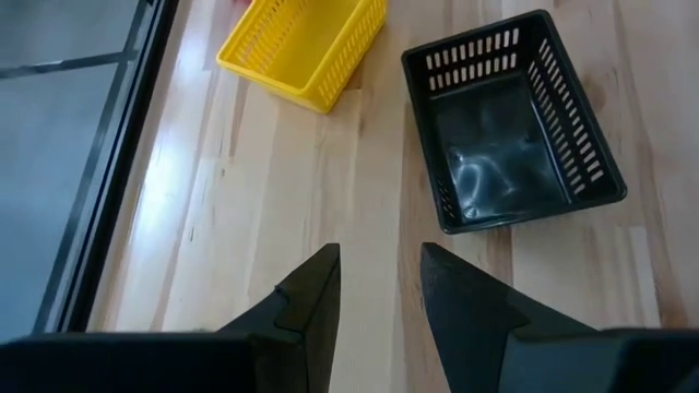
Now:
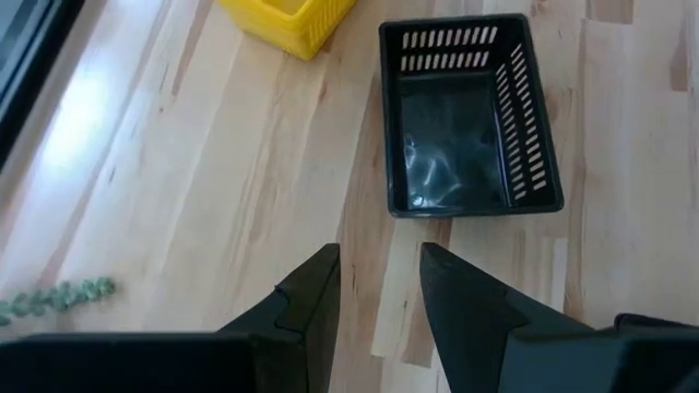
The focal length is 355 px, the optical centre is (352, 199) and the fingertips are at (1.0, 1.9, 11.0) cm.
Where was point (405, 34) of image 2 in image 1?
[427, 57]
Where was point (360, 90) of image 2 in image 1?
[396, 116]
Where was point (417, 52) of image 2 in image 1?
[443, 70]
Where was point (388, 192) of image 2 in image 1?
[437, 210]
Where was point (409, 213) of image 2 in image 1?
[461, 228]
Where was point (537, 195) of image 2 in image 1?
[597, 187]
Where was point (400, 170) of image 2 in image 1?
[448, 186]
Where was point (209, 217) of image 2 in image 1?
[278, 259]
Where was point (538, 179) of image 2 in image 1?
[594, 170]
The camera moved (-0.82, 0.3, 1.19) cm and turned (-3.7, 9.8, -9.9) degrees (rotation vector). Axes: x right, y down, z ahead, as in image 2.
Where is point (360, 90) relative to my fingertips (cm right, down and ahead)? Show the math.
Match in image 1: (396, 116)
Lens distortion: small
Without the rotation = (396, 116) rotated by (3.7, -9.8, 9.9) degrees = (351, 96)
Disparity in x = 351 - 360 = -9 px, too small to triangulate
Depth by eye ≈ 32.4 cm
Right of the camera ≈ 0.8 cm
Down from the camera ≈ -10.1 cm
Offset = (right, down, depth) - fingertips = (0.8, -10.1, 32.4) - (1.0, 1.9, 11.0) = (-0.2, -12.0, 21.4) cm
Between the fingers? no
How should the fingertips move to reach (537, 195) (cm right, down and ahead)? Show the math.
Match in image 1: (597, 187)
Lens distortion: small
Without the rotation = (597, 187) rotated by (3.7, -9.8, 9.9) degrees = (517, 200)
Disparity in x = 517 - 537 = -20 px
Pixels from centre = 517 - 352 = 165 px
Depth = (focal length * move right - pixels from centre * move ahead) / disparity = (355 * (-0.82) - 165 * 1.19) / (-20) = (-291.1 - 196.35) / (-20) = -487.45 / (-20) = 24.4 cm
Right of the camera ≈ 12.9 cm
Down from the camera ≈ -0.3 cm
Offset = (right, down, depth) - fingertips = (12.9, -0.3, 24.4) - (1.0, 1.9, 11.0) = (11.9, -2.2, 13.4) cm
Between the fingers? no
